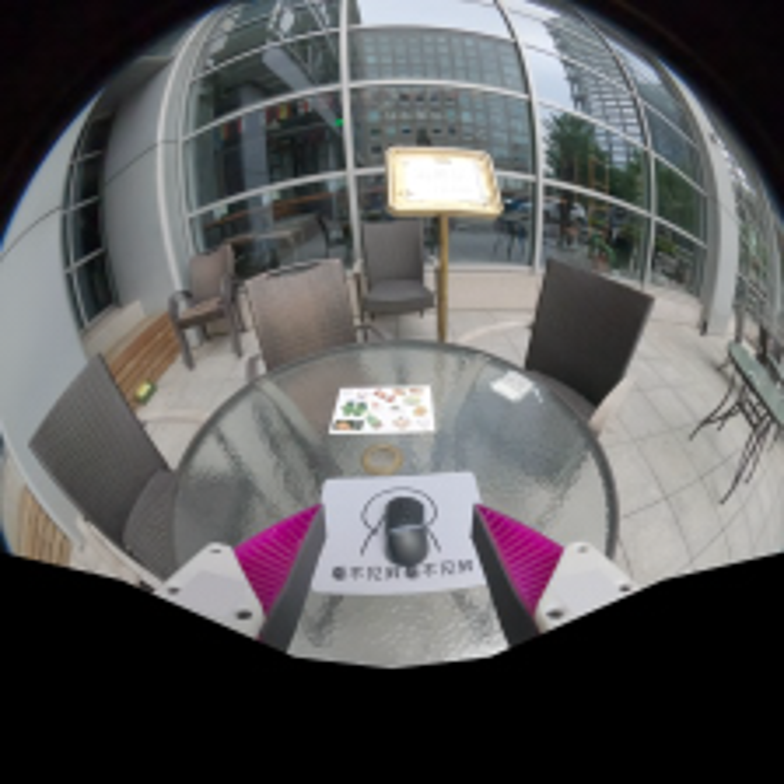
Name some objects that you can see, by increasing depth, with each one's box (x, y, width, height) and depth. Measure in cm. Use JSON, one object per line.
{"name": "white printed paper", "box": [312, 472, 174, 123], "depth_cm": 40.0}
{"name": "black computer mouse", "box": [385, 497, 42, 70], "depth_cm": 41.4}
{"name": "tape roll", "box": [360, 444, 42, 32], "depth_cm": 55.9}
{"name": "sticker sheet", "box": [329, 385, 105, 49], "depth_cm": 67.7}
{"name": "gold sign stand", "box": [385, 147, 119, 196], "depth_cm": 94.5}
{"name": "brown wicker chair", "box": [525, 259, 129, 175], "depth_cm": 106.0}
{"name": "brown wicker chair", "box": [245, 259, 137, 123], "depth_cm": 141.9}
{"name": "wooden bench", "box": [105, 315, 73, 95], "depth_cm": 220.9}
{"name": "brown wicker chair", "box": [360, 220, 74, 95], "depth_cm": 241.7}
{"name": "brown wicker chair", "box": [168, 245, 74, 123], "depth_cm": 255.9}

